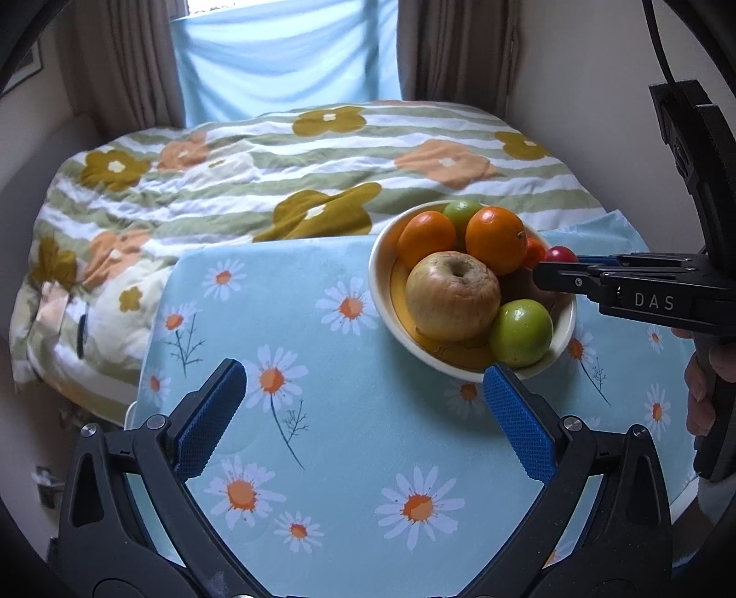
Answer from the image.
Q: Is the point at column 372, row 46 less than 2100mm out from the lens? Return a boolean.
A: True
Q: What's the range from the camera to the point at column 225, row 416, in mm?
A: 89mm
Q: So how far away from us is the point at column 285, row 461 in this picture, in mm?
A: 176mm
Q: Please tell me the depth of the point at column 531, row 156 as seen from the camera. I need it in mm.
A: 767mm
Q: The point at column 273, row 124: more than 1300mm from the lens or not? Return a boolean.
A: False
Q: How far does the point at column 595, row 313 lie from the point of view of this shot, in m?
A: 0.242m
